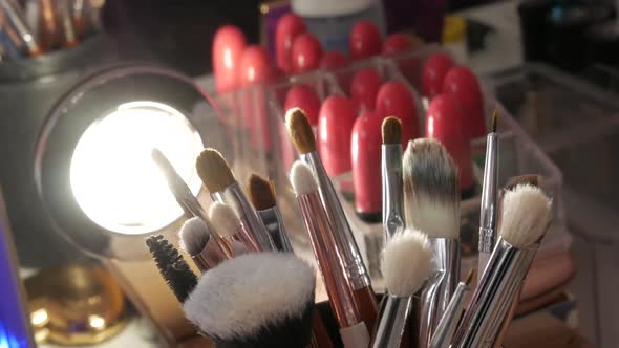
Q: Width across the black bristle brush at column 172, row 266, please. Reply in plain English.
A: Roughly 1.0cm.
Q: Width across the silver brush ferrule at column 489, row 202, please. Reply in plain English.
A: Roughly 0.7cm.
Q: Along whichever side is longest, how long is the silver brush ferrule at column 489, row 202? Reply in plain English.
A: Best guess, 6.0cm.
Q: Tell me how far into the scene the silver brush ferrule at column 489, row 202 sits, measured from the camera. Reply in plain English.
A: The silver brush ferrule at column 489, row 202 sits about 54.3cm away.
